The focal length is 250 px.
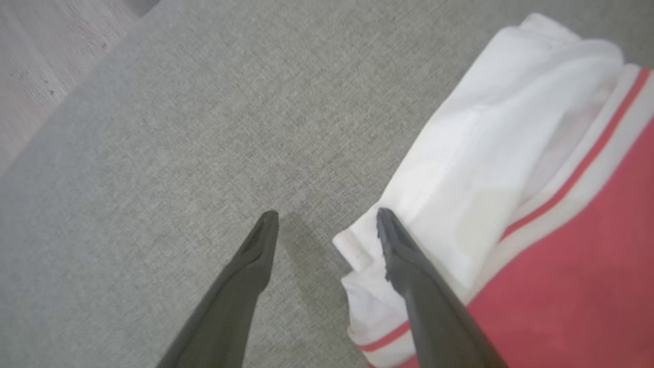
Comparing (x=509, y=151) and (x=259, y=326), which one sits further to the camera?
(x=259, y=326)

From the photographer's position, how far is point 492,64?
0.088 metres

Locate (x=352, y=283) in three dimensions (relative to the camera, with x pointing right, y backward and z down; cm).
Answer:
(1.0, -9.4, 3.4)

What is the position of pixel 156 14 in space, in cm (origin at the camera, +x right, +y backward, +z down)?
(-9.3, -13.0, -9.9)

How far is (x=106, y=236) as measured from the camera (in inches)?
4.68

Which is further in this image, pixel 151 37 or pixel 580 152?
pixel 151 37

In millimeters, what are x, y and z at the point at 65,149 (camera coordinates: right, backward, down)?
(-142, -129, -24)

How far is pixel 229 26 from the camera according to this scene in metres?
0.118

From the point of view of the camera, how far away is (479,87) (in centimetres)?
8.8

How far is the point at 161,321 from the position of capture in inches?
4.49

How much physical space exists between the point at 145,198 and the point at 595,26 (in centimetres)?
21.5

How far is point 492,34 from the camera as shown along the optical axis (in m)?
0.102

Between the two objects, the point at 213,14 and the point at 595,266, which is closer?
the point at 595,266

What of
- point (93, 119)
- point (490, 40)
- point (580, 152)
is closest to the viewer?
point (580, 152)

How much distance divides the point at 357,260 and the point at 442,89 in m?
0.079

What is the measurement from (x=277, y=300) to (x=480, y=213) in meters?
0.087

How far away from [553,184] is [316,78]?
99 mm

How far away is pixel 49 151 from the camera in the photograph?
0.132m

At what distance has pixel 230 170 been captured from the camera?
0.112m

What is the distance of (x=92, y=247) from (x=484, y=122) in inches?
7.14

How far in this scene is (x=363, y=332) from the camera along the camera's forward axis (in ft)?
0.307

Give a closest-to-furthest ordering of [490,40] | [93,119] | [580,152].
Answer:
[580,152] < [490,40] < [93,119]

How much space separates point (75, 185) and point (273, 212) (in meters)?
0.112
